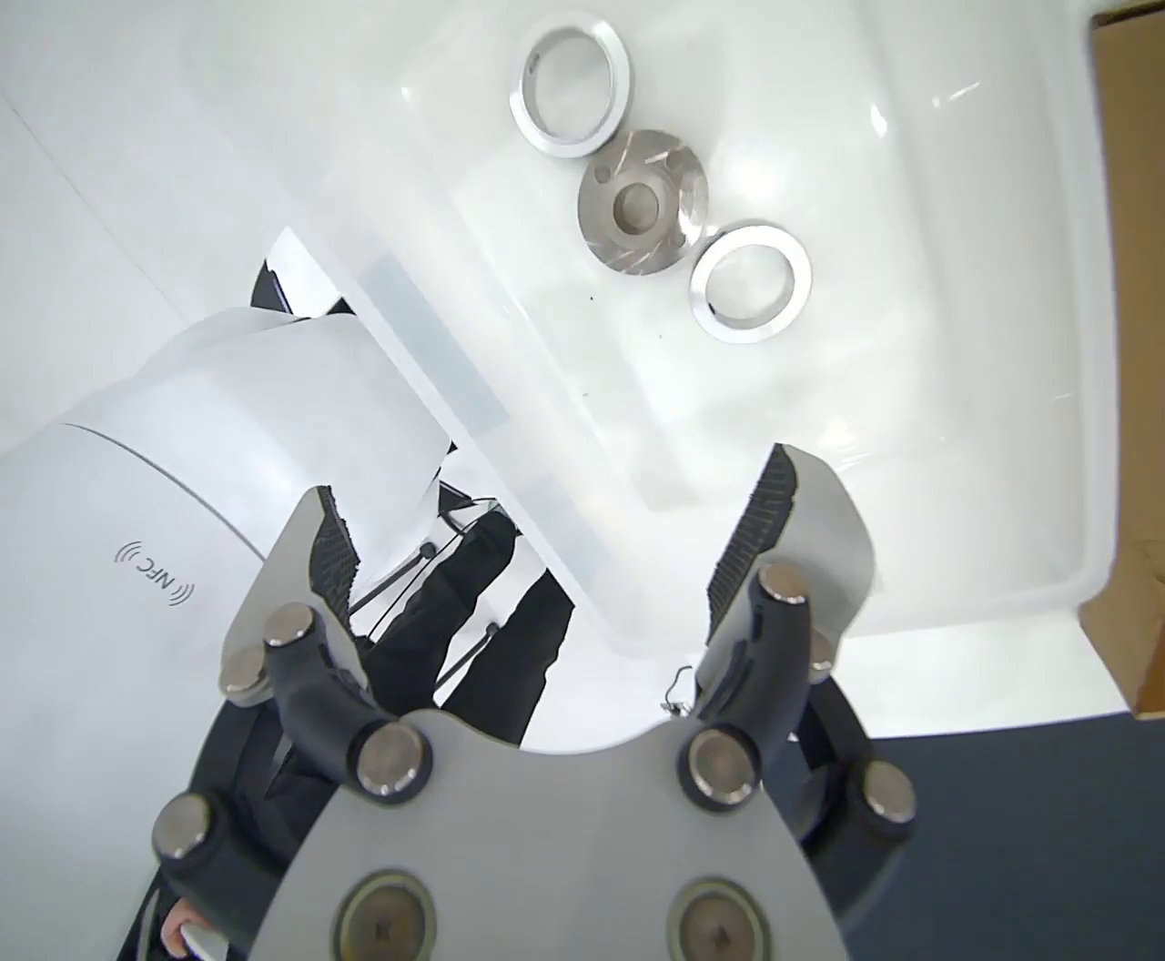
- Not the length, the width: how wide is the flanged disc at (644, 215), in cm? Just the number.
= 5.5
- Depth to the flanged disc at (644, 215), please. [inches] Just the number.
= 6.9
